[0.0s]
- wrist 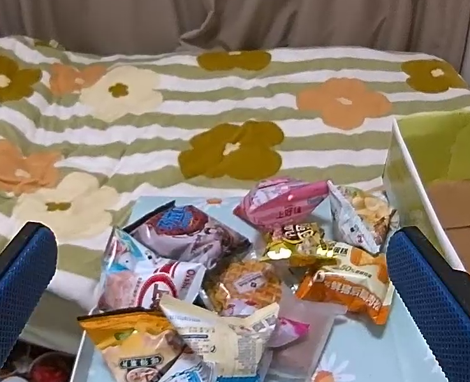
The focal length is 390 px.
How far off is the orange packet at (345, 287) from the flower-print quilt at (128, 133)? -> 84.3 cm
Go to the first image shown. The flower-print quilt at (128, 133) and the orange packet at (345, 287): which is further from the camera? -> the flower-print quilt
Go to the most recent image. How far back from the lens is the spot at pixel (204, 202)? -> 63.8 cm
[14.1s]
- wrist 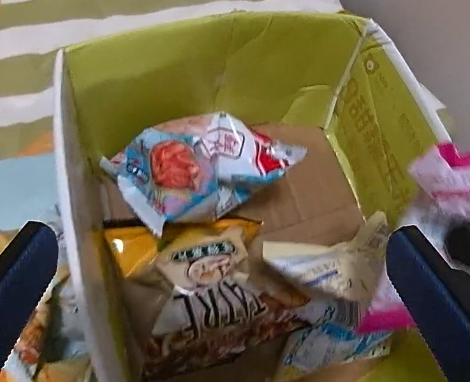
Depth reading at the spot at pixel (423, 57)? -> 82.0 cm
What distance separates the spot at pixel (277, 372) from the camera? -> 29.5 cm
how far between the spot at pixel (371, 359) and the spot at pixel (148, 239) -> 22.3 cm
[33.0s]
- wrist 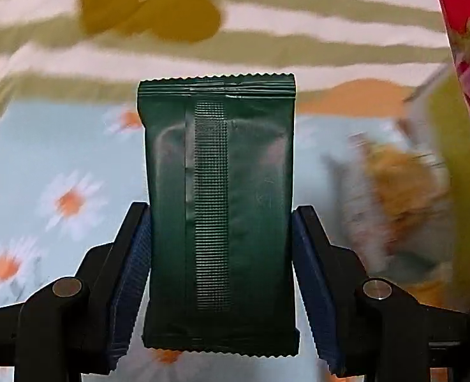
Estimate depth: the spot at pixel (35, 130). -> 31.5 cm
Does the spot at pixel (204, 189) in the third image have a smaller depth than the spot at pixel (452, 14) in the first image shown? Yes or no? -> yes
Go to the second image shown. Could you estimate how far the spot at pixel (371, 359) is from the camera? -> 31.7 cm
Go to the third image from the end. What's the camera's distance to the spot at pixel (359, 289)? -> 44.1 cm
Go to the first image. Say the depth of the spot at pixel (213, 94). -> 126.6 cm
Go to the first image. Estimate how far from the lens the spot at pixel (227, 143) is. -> 105.4 cm
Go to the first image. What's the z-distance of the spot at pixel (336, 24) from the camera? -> 145.9 cm
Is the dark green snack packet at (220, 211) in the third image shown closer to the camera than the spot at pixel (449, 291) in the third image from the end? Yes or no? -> no
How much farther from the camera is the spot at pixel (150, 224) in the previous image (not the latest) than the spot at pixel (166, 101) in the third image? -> 12.3 cm
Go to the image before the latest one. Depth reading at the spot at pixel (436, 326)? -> 8.2 cm
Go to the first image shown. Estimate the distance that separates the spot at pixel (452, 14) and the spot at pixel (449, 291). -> 168.1 cm
